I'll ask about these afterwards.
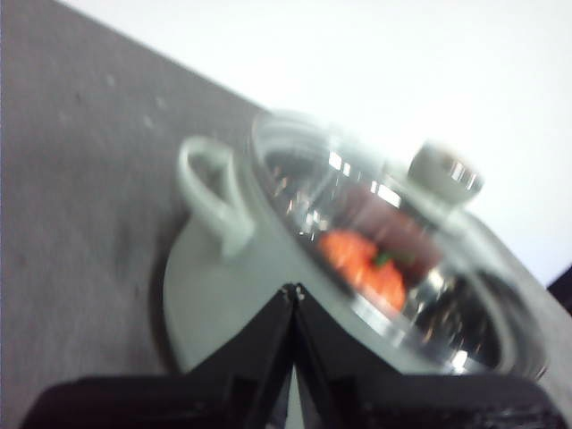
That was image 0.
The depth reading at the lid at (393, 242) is 34 cm.
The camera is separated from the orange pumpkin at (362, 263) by 30 cm.
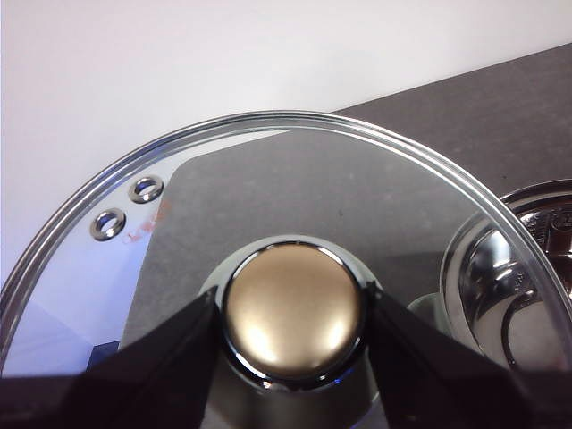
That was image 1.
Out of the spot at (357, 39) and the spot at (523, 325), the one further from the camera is the spot at (357, 39).
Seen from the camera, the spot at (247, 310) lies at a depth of 11 cm.
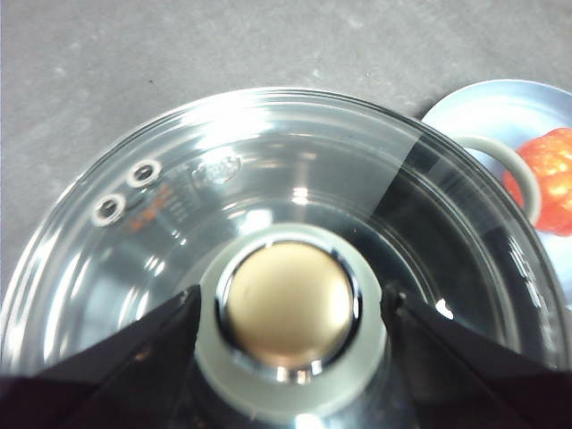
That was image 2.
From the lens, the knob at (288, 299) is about 13 cm away.
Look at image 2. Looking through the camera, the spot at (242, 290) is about 13 cm away.
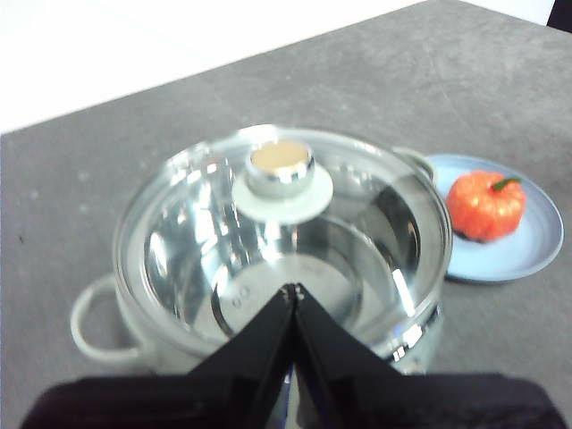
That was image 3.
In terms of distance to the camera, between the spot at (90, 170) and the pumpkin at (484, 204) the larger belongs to the spot at (90, 170).
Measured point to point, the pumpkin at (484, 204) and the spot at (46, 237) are 50 cm apart.
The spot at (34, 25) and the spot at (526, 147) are 75 cm apart.
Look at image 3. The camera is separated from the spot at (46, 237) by 50 cm.
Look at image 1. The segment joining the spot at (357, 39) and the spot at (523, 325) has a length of 55 cm.
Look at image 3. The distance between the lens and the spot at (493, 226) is 42 cm.
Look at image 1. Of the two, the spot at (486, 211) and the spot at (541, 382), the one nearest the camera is the spot at (541, 382).
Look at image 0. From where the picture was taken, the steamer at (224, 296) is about 22 cm away.
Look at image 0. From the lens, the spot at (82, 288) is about 27 cm away.
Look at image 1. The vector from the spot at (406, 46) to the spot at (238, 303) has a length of 75 cm.
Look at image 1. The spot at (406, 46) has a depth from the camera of 75 cm.
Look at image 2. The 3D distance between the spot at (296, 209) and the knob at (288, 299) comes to 12 cm.
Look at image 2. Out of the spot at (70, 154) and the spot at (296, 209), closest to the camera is the spot at (296, 209).
